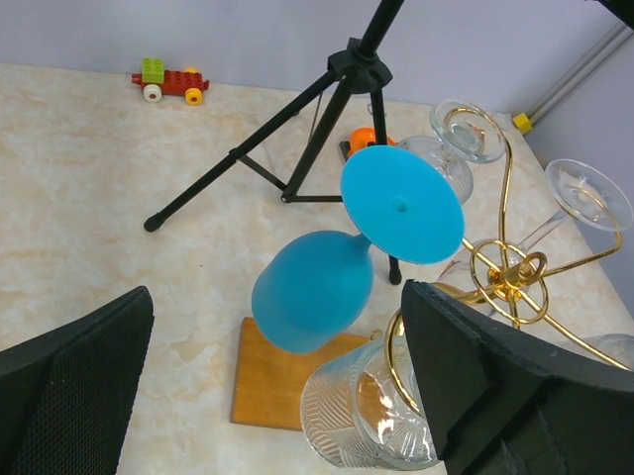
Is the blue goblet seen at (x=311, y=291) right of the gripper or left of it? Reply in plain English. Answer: Should be right.
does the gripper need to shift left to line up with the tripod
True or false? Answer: false
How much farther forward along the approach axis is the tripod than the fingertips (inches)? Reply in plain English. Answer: Something like 12.4 inches.
